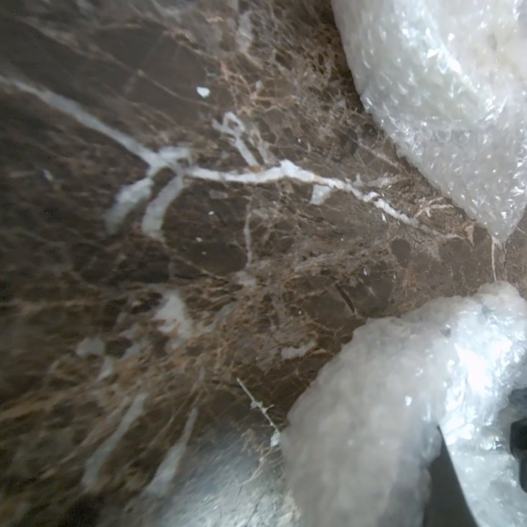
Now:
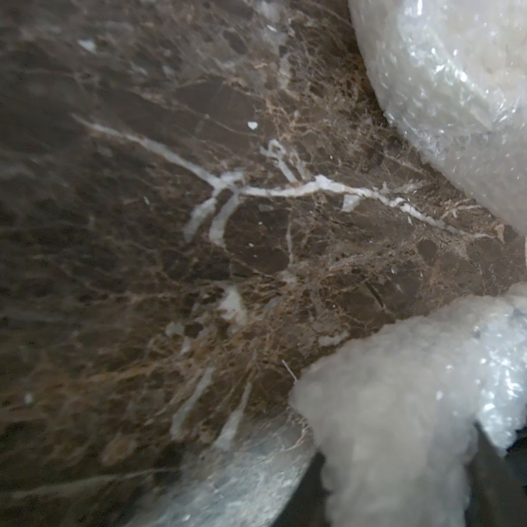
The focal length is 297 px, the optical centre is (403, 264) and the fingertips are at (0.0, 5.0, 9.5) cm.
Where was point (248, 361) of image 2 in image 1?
[193, 382]
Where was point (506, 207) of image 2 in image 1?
[484, 208]
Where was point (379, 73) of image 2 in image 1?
[362, 49]
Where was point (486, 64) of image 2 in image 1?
[477, 56]
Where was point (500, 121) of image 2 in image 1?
[486, 119]
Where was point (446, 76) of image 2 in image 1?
[439, 62]
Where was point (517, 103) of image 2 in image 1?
[504, 103]
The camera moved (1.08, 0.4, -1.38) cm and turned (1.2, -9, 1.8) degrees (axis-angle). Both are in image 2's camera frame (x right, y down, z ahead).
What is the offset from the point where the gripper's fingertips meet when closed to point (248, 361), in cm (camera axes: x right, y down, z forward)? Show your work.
Match in image 1: (193, 382)
Lens distortion: small
With the camera's turn undone = (193, 382) rotated by (-1.2, 9, -1.8) degrees = (259, 384)
Shift in y = 384 − 361 = 23 px
Pixels from centre = 384 − 264 = 120 px
Depth = (focal length × move down − pixels from centre × move ahead) / shift = (297 × 0.4 − 120 × (-1.38)) / 23 = (118.8 − (-165.6)) / 23 = 284.4 / 23 = 12.4 cm
Right of the camera ≈ -6.5 cm
Down from the camera ≈ 3.8 cm
Offset = (right, down, depth) − fingertips = (-6.5, 3.8, 12.4) − (0.0, 5.0, 9.5) = (-6.5, -1.2, 2.9) cm
Would closing now pinch that exact spot? no
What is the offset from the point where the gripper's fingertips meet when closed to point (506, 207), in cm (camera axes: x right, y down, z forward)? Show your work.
Match in image 1: (484, 208)
Lens distortion: small
With the camera's turn undone = (484, 208) rotated by (-1.2, 9, -1.8) degrees = (535, 208)
Shift in x = 535 − 506 = 29 px
Pixels from centre = 535 − 403 = 132 px
Depth = (focal length × move right − pixels from centre × move ahead) / shift = (297 × 1.08 − 132 × (-1.38)) / 29 = (320.76 − (-182.16)) / 29 = 502.92 / 29 = 17.3 cm
Right of the camera ≈ 6.0 cm
Down from the camera ≈ -3.1 cm
Offset = (right, down, depth) − fingertips = (6.0, -3.1, 17.3) − (0.0, 5.0, 9.5) = (6.0, -8.1, 7.8) cm
Would closing now pinch that exact spot? no
